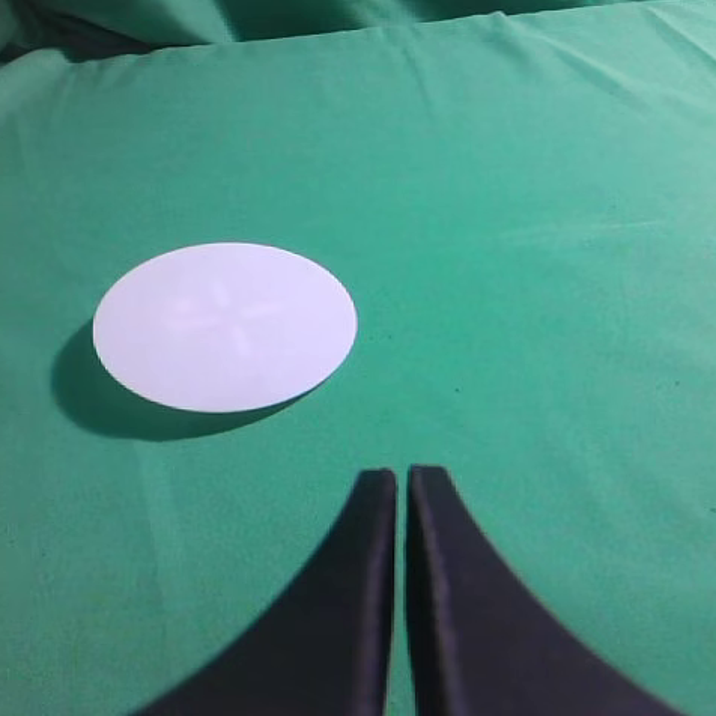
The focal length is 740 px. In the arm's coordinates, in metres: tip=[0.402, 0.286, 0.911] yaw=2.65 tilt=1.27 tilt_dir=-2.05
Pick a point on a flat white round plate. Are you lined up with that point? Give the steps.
Flat white round plate: at (223, 327)
Where the gripper would land if it went straight down: below the image
Offset right in the image ≈ -0.086 m
Offset up in the image ≈ 0.193 m
Image right, in the arm's axes = (cos(yaw), sin(yaw)) = (cos(2.65), sin(2.65)) = (-0.882, 0.472)
Image up, in the arm's axes = (-sin(yaw), cos(yaw)) = (-0.472, -0.882)
Move = offset right × image right + offset up × image up = -0.086 × (-0.882, 0.472) + 0.193 × (-0.472, -0.882) = (-0.015, -0.211) m
Target = tip + move = (0.402, 0.286) + (-0.015, -0.211) = (0.387, 0.075) m
Length of the move = √((-0.015)² + (-0.211)²) = 0.212 m
Lined up (within 0.02 m)? 0.212 ≥ 0.02, so no
